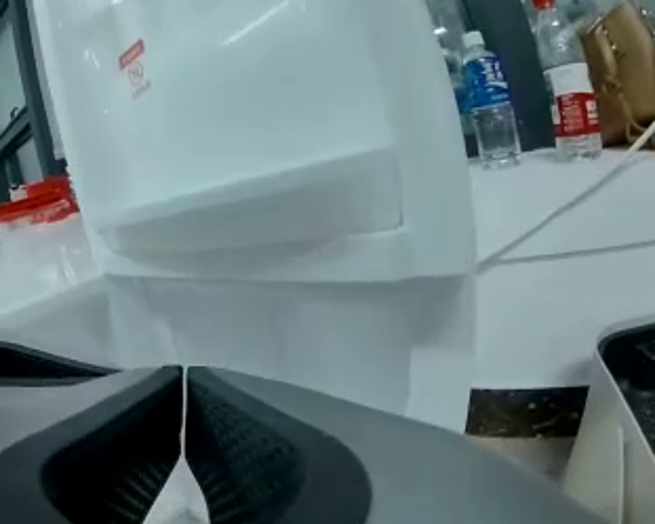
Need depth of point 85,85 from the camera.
7.4 in or so.
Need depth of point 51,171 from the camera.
40.5 in or so.
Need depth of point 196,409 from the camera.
3.7 in or so.
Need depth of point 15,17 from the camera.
28.6 in or so.
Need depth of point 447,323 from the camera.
7.8 in or so.
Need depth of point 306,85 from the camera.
6.0 in or so.
